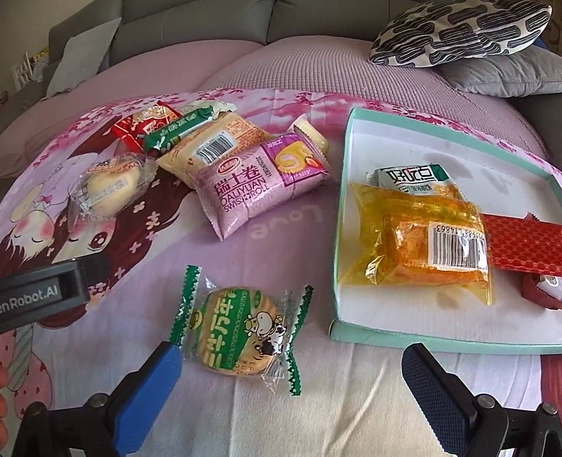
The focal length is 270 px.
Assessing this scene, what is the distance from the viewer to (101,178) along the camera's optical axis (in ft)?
0.619

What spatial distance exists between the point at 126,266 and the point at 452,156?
1.131 ft

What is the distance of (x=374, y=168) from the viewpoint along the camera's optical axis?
23.5 centimetres

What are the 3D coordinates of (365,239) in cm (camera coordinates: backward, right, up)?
(-14.5, 4.7, -0.5)

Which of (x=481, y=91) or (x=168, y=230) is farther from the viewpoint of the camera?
(x=481, y=91)

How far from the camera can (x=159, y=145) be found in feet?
0.765

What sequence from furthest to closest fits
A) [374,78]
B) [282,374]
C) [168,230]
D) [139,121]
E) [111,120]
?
[374,78], [111,120], [139,121], [168,230], [282,374]

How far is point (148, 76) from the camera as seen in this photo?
0.559m

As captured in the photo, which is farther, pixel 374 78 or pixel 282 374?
pixel 374 78

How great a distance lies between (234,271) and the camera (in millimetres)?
174

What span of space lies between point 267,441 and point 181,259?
13.3 cm

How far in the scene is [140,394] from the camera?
6.5 cm

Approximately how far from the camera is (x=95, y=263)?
0.133 m

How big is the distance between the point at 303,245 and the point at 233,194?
60 millimetres

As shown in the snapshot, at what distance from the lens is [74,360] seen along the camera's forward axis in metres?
0.133

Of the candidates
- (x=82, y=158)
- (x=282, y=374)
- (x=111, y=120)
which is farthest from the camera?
(x=111, y=120)

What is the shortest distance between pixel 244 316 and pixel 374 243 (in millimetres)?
80

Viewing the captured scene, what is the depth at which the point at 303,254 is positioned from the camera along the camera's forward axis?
0.180 m

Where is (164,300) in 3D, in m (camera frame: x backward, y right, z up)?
(-0.163, -0.080, -0.047)

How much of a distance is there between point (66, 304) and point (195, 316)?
70 millimetres

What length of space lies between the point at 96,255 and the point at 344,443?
182mm

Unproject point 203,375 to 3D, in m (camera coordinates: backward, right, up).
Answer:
(-0.132, -0.046, -0.083)

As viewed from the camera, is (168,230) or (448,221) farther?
(168,230)
